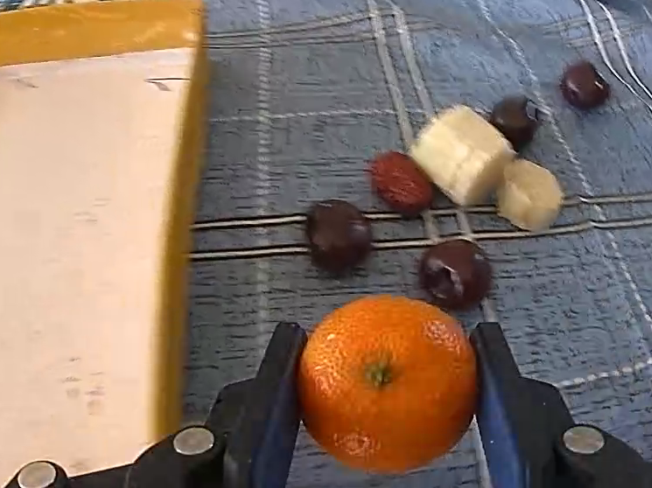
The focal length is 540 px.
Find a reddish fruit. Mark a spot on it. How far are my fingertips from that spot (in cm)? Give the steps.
Where the fingertips would meet: pixel (387, 336), depth: about 13.1 cm
Reddish fruit: pixel (403, 186), depth: about 22.8 cm
Forward = object depth - fingertip depth = 22.8 - 13.1 = 9.7 cm
Right of the fingertips: about 0.6 cm
Down from the fingertips: about -3.9 cm
Distance = sqrt(forward^2 + right^2 + down^2) = sqrt(9.7^2 + 0.6^2 + (-3.9)^2) = 10.5 cm
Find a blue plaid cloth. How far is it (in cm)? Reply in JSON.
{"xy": [364, 9], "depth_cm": 33.5}
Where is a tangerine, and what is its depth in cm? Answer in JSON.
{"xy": [389, 383], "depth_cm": 9.5}
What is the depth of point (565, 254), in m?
0.228
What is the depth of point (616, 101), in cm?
30.6
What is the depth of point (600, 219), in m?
0.243
